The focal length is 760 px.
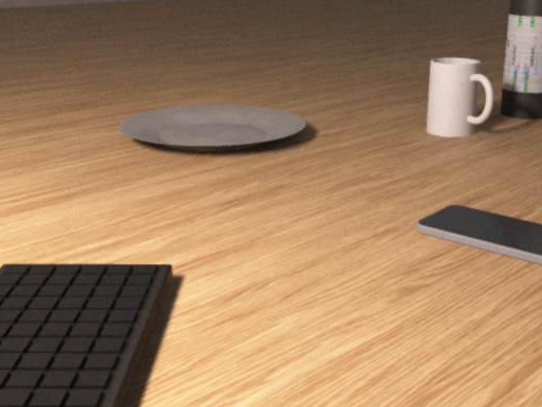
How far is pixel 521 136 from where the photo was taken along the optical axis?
102.6 centimetres

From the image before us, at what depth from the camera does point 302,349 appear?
0.48 m

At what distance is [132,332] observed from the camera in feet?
1.58

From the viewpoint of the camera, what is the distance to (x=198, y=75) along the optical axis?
1.53 meters

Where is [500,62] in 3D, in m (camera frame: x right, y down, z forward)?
(0.514, -0.315, 1.689)

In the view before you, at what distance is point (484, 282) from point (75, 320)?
30.3cm

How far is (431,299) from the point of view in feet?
1.81

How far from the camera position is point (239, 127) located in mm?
1070

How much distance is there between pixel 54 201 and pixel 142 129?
273mm

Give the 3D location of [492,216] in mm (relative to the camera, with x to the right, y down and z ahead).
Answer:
(206, 12, 698)

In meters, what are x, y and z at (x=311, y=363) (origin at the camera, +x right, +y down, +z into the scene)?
(0.025, 0.099, 0.469)

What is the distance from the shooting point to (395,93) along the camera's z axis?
4.381 feet

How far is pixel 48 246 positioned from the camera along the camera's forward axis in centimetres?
65.8

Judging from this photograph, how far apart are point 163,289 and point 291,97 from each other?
0.80 meters

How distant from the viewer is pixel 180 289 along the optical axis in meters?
0.57
